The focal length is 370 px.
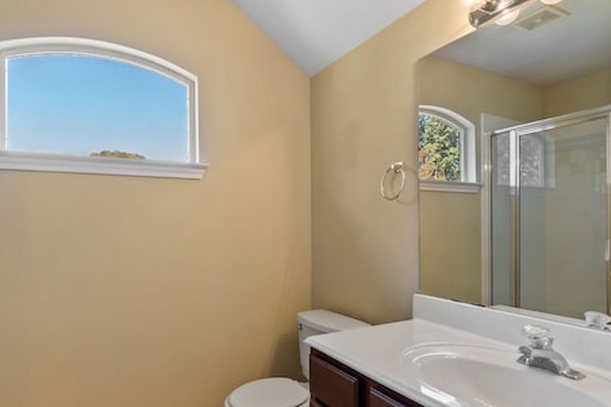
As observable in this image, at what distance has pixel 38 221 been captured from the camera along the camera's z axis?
1620mm

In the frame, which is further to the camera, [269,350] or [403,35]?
[269,350]

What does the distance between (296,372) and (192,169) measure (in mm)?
1412

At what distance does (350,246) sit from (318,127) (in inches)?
31.0

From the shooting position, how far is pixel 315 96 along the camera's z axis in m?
2.38

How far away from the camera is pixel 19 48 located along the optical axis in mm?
1711

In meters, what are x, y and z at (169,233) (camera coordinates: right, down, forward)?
(-0.74, 0.17, 1.92)

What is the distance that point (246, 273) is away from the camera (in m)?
2.14

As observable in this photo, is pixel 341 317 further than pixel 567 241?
Yes

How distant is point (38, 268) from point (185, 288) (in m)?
0.71

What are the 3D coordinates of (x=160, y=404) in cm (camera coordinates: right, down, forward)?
(-79, 109, 184)

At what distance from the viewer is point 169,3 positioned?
6.64ft

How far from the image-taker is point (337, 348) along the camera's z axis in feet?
3.82

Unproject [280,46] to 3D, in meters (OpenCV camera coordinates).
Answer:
(-0.17, -0.95, 2.32)

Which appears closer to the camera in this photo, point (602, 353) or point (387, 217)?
point (602, 353)

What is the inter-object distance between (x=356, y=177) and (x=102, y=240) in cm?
135

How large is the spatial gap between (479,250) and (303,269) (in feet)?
3.76

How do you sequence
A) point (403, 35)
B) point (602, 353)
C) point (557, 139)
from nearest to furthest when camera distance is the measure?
point (602, 353), point (557, 139), point (403, 35)

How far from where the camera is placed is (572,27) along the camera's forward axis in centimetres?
124

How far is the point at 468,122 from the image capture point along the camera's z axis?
1.54 m

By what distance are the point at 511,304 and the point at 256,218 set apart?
1369 mm

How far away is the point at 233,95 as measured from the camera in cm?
217

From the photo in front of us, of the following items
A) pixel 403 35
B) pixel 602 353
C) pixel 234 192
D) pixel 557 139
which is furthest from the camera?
pixel 234 192
